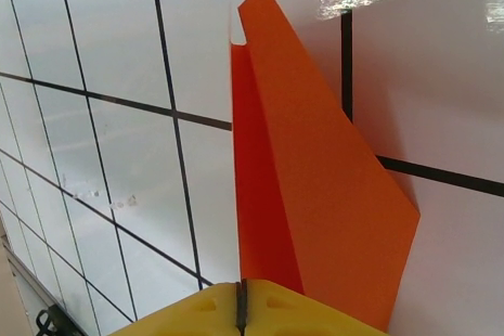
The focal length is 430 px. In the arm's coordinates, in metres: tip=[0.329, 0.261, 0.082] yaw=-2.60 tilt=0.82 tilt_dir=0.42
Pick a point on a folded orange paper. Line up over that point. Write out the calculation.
Folded orange paper: at (314, 197)
Spot straight below the gripper: (374, 213)
Offset right in the picture ≈ -0.012 m
Offset up in the picture ≈ 0.007 m
Picture right, in the arm's axes = (cos(yaw), sin(yaw)) = (cos(-2.60), sin(-2.60)) = (-0.857, -0.516)
Picture up, in the arm's axes = (-sin(yaw), cos(yaw)) = (0.516, -0.857)
Move = offset right * picture right + offset up * picture up = -0.012 * (-0.857, -0.516) + 0.007 * (0.516, -0.857) = (0.014, 0.000) m
Target = tip + move = (0.329, 0.261) + (0.014, 0.000) = (0.343, 0.261) m
Length of the move = sqrt(0.014^2 + 0.000^2) = 0.014 m
Lined up before the move (within 0.02 m)? 0.014 < 0.02, so yes
